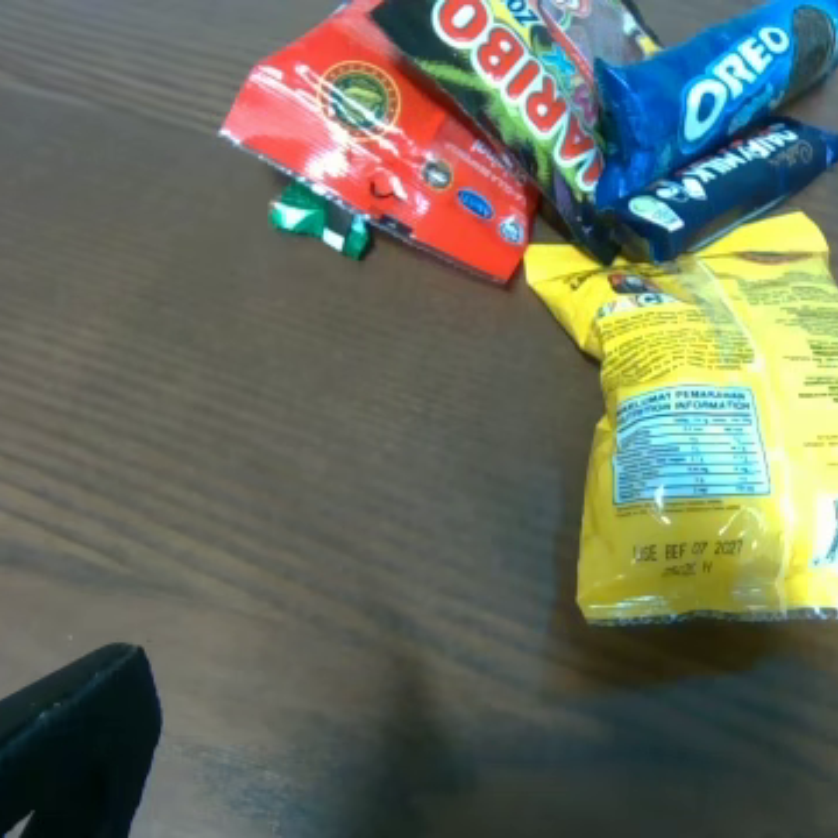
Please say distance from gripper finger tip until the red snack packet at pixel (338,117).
Close to 22.5 cm.
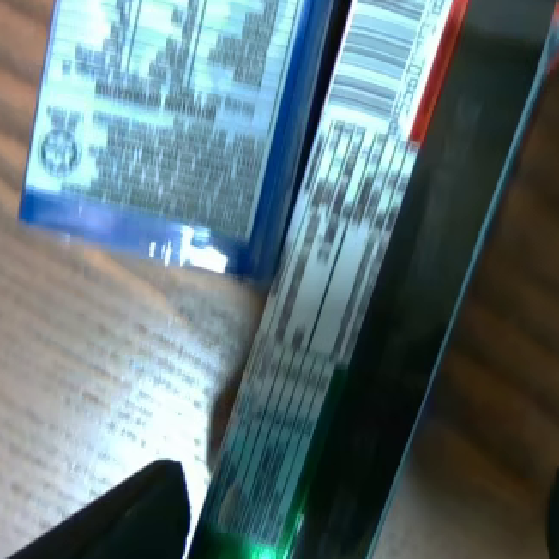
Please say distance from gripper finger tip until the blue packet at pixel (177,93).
Close to 6.9 cm.
